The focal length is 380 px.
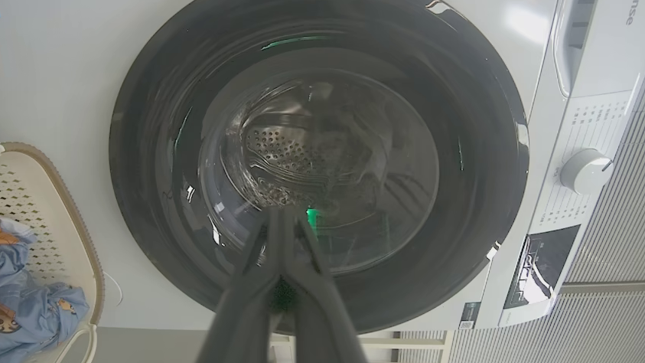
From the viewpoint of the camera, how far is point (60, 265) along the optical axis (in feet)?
1.610

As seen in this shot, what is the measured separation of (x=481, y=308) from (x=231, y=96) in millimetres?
487

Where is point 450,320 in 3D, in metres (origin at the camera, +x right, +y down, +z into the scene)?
(0.197, 0.216, 0.612)

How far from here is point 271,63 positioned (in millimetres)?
379

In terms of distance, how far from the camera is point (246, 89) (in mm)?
403

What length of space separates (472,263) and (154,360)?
894 mm

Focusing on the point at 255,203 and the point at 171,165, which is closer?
the point at 171,165

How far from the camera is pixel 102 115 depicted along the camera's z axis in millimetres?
405

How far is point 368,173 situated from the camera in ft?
1.641

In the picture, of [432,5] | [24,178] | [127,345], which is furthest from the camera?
[127,345]

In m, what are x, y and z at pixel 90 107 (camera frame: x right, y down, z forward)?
(-0.267, -0.084, 0.398)

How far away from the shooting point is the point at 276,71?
0.390m

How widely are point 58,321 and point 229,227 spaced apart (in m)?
0.241

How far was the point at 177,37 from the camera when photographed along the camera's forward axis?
13.01 inches

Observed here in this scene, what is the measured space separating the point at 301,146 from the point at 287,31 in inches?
6.98

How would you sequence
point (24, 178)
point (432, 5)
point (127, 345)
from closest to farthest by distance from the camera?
point (432, 5) < point (24, 178) < point (127, 345)

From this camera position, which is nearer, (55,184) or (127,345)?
(55,184)

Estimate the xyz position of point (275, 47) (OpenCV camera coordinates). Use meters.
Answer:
(-0.046, -0.133, 0.359)

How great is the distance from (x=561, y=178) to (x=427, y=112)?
7.85 inches

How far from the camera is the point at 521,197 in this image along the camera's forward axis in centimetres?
43.3

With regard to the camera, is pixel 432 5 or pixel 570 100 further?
pixel 570 100

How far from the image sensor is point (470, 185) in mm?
441

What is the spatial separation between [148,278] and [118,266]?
4.7 centimetres
